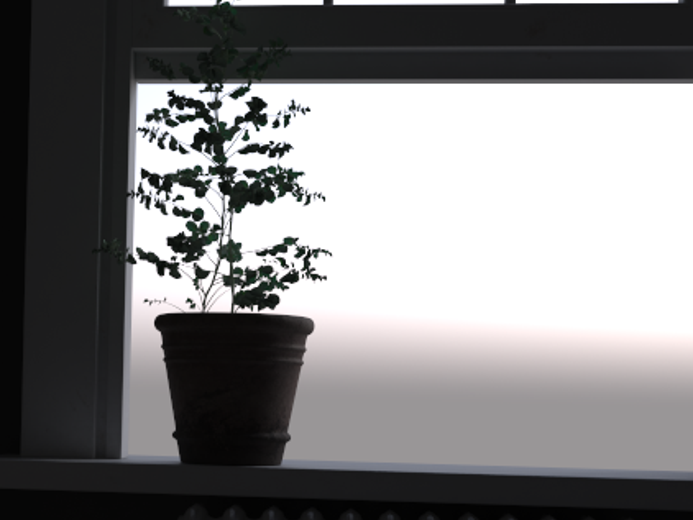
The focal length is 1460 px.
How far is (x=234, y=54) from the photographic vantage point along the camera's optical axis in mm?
3390

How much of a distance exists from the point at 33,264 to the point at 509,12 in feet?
4.15

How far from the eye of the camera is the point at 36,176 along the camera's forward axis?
347cm

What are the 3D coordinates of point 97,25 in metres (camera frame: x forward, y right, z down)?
(3.50, -0.60, -0.56)

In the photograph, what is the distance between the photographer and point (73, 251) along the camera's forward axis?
345 centimetres

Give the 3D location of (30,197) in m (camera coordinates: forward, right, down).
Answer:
(3.46, -0.76, -0.15)

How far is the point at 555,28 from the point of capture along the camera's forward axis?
3504mm

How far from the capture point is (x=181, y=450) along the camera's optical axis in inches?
131

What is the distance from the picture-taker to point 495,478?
127 inches

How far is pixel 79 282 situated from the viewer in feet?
11.3

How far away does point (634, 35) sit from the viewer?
3.50 m

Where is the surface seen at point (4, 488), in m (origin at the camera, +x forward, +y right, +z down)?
(3.24, -0.78, 0.52)

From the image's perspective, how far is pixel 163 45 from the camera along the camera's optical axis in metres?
3.52

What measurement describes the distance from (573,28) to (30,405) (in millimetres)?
1550

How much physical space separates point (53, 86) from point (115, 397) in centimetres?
76
